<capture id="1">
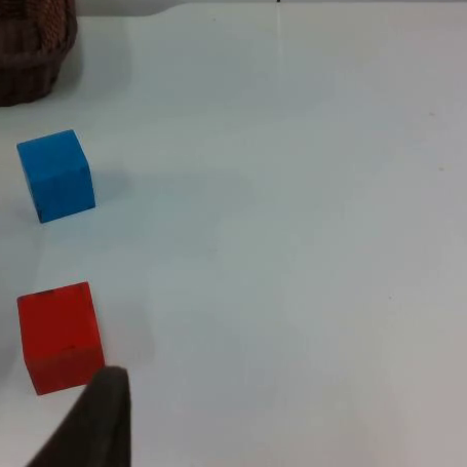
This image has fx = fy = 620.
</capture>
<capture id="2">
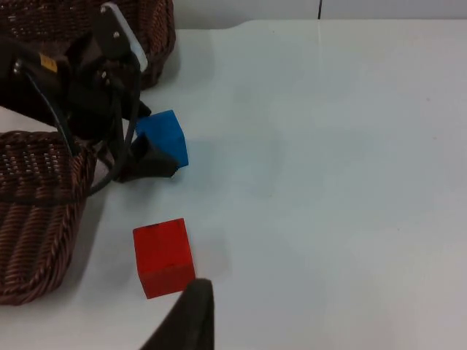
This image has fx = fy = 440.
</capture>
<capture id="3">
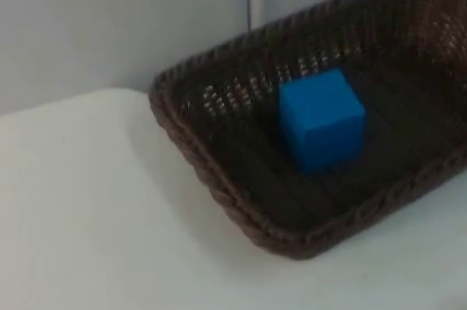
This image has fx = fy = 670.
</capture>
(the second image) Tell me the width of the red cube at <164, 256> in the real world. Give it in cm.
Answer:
approximately 4.8 centimeters
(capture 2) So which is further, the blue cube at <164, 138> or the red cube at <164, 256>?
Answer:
the blue cube
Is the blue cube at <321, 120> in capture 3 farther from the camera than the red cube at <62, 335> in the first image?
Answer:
yes
